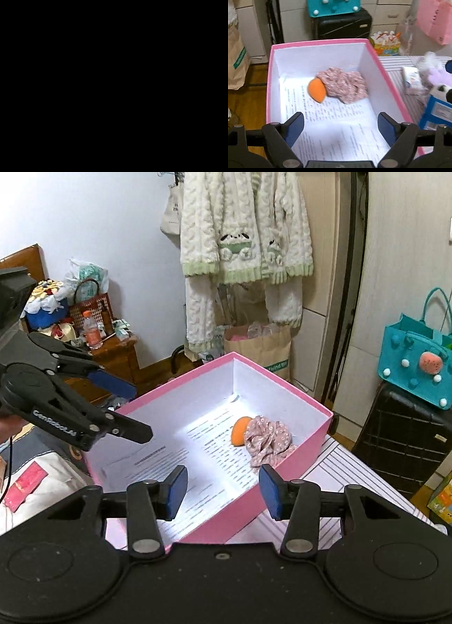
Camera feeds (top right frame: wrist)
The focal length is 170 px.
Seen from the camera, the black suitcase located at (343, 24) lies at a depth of 91 centimeters.
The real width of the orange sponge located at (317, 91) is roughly 4 centimeters.
